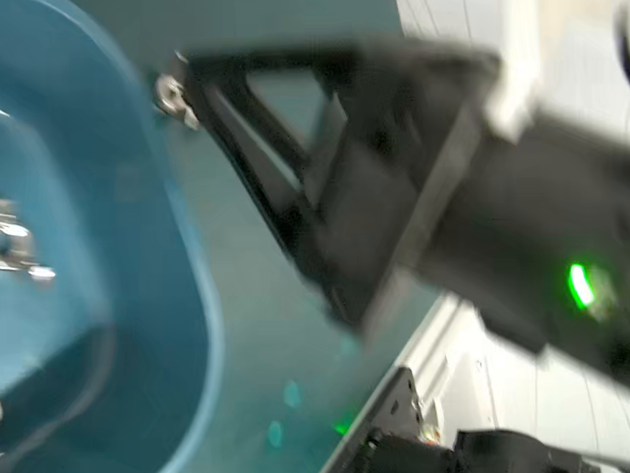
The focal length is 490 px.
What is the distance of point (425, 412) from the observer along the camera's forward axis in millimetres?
496

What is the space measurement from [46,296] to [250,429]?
154mm

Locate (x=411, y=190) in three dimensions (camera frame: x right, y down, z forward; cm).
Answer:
(2.2, -1.0, 12.7)

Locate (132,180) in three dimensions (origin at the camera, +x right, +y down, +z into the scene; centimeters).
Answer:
(-6.8, -1.9, 17.6)

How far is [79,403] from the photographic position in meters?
0.195

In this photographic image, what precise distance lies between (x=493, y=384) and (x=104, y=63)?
634 mm

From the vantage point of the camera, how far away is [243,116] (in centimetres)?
16.4

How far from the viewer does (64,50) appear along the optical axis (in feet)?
0.503

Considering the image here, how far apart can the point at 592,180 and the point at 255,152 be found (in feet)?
0.293

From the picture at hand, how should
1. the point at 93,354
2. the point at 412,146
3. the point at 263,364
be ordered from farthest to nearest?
the point at 263,364, the point at 93,354, the point at 412,146

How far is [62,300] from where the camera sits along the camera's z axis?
196 mm

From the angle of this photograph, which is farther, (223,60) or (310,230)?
(223,60)

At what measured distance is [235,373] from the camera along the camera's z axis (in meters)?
0.285

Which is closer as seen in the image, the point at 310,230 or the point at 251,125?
the point at 310,230

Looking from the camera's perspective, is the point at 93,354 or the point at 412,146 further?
the point at 93,354

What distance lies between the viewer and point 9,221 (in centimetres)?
17.8

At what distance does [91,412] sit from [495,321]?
0.159 metres

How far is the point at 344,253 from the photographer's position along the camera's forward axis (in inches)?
5.32

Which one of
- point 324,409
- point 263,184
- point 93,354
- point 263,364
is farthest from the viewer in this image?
point 324,409

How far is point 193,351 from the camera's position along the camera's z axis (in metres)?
0.189

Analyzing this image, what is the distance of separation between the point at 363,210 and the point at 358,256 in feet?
0.037

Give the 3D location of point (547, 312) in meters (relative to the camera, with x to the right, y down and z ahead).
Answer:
(0.058, 0.019, 0.139)
